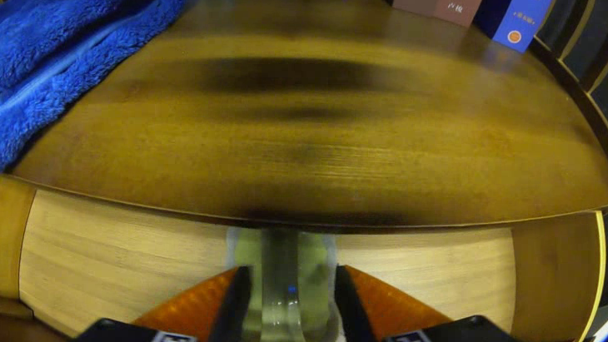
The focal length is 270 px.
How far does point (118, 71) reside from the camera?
4.77 inches

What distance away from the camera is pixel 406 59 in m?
0.136

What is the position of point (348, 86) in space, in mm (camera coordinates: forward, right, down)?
(119, 21, -44)

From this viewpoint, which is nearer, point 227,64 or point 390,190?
point 390,190

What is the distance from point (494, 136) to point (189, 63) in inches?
6.37

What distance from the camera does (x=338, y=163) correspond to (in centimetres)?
9.8

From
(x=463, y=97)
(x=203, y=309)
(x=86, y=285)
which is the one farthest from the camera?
(x=86, y=285)

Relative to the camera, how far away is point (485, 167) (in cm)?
10.1

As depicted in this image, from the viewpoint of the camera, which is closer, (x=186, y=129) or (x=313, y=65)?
(x=186, y=129)

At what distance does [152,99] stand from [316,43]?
94 mm

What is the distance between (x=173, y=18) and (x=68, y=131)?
0.108 metres

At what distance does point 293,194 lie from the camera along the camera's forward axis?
91mm

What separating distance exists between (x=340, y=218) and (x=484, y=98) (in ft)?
0.381

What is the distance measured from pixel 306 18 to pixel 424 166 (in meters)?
0.133

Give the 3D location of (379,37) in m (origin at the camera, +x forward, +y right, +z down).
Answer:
(0.146, 0.048, -0.094)

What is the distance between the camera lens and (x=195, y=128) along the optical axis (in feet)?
0.336

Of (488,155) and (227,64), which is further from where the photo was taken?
(227,64)

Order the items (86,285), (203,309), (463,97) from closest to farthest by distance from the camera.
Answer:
(203,309)
(463,97)
(86,285)

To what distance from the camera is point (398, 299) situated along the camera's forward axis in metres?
0.098

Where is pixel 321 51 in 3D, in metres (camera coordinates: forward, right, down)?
(0.134, 0.010, -0.074)

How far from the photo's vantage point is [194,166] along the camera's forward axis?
3.70 inches

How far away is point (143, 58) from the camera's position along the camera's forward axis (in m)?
0.127
